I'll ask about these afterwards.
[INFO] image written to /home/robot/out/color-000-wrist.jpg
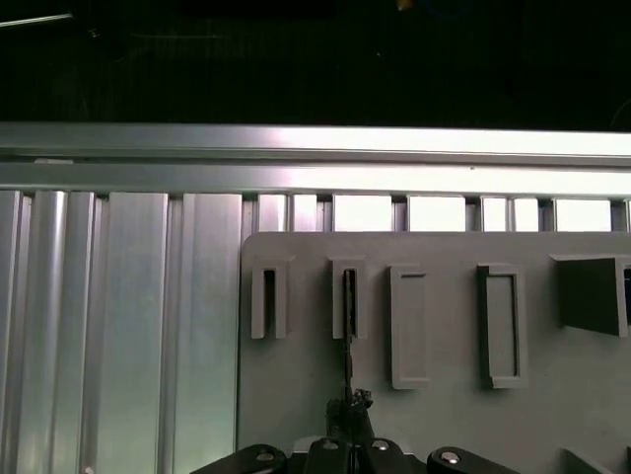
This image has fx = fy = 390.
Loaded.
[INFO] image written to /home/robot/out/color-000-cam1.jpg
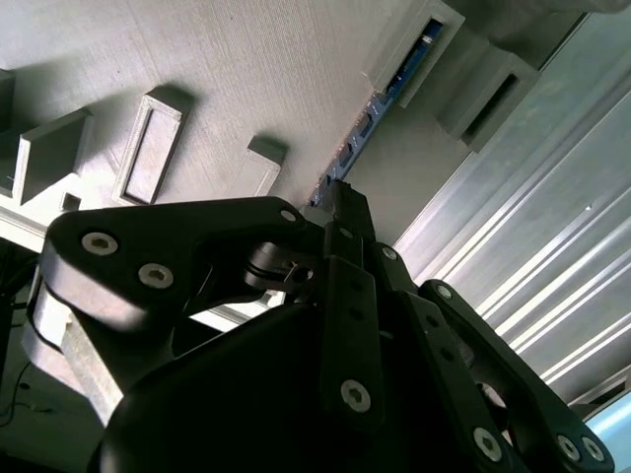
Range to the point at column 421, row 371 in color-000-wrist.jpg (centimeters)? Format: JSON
{"answer_cm": 18.8}

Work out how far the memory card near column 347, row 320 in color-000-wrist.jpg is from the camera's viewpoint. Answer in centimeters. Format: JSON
{"answer_cm": 17.3}

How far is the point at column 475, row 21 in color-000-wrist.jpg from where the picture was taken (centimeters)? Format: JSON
{"answer_cm": 103.7}

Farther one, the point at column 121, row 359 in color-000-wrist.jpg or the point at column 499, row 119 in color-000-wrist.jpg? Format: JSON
{"answer": "point at column 499, row 119 in color-000-wrist.jpg"}

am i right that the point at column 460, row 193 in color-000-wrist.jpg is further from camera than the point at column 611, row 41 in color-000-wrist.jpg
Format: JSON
{"answer": false}

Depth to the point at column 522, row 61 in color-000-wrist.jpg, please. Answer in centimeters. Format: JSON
{"answer_cm": 103.3}

